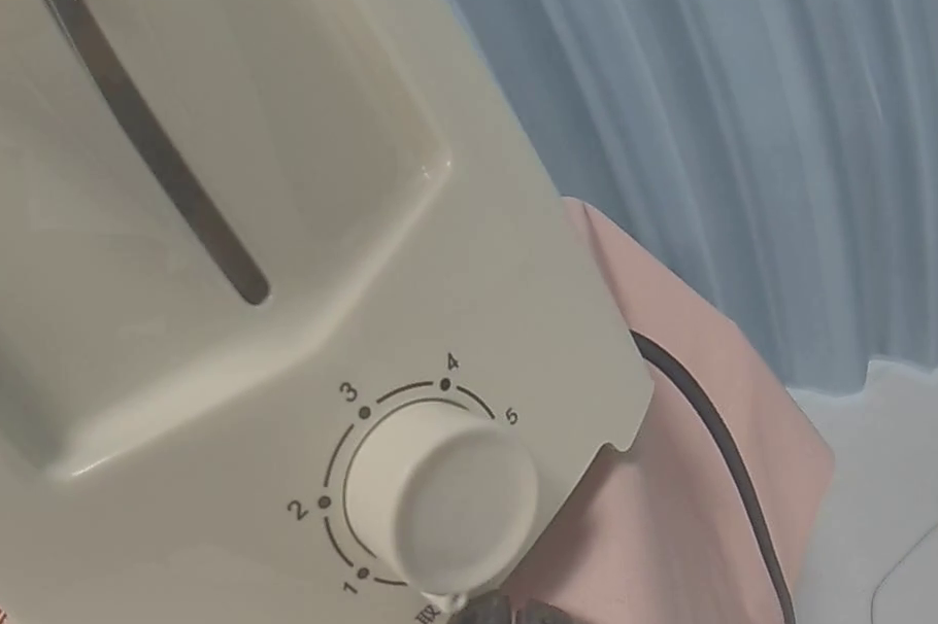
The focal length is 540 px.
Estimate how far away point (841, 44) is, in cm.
65.6
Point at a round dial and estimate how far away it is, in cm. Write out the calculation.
Position in the image: (439, 492)
Edge pixels: (383, 560), (503, 427)
Size in the image = √((503 − 383)² + (560 − 427)²) = 179 px
True size ≈ 2.7 cm
Distance from the camera = focal length × true size / size in the image = 540 × 2.7 / 179 = 8.1 cm
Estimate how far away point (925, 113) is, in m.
0.689
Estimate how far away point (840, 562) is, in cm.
75.2
